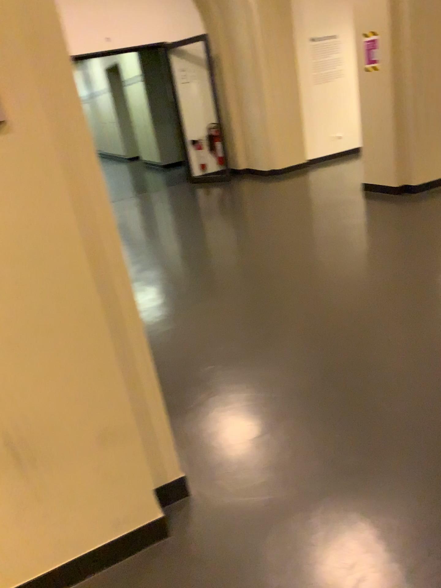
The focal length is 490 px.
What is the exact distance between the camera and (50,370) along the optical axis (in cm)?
137

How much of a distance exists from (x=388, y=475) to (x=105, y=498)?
100cm

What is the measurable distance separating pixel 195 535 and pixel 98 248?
1.03 m

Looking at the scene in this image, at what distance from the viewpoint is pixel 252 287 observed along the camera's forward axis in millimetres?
3703

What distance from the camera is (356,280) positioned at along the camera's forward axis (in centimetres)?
349

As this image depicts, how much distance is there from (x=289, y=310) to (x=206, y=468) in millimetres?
1468

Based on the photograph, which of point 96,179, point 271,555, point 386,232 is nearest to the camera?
point 96,179

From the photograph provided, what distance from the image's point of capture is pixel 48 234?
49.9 inches

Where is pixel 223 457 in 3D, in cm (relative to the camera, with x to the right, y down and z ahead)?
(1, 70, 203)

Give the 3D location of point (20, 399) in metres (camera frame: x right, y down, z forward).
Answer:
(-0.55, 0.31, 1.36)

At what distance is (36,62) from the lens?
1201 mm

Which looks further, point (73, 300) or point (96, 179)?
point (96, 179)

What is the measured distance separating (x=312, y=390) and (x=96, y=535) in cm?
118

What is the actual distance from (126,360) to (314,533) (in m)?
0.84

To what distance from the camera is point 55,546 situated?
1.54 metres

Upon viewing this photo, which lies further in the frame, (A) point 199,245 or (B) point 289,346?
(A) point 199,245

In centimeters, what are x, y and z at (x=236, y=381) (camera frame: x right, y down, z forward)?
(9, 49, 255)

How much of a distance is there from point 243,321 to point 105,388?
1805mm

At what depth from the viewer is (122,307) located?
155cm

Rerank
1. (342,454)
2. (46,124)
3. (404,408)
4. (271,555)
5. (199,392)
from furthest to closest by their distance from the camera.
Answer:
(199,392)
(404,408)
(342,454)
(271,555)
(46,124)

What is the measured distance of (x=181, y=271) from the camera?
430cm

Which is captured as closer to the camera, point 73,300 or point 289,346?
point 73,300

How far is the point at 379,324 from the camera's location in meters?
2.85
